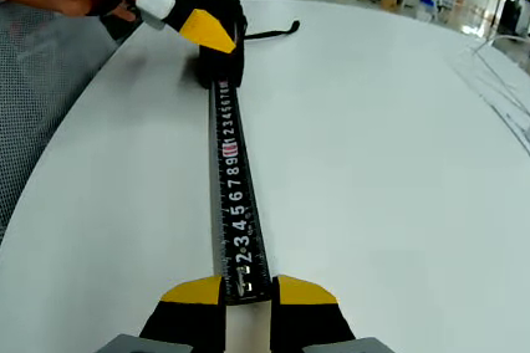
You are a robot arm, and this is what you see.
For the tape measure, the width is 2.4 centimetres.
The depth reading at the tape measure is 11.8 centimetres.
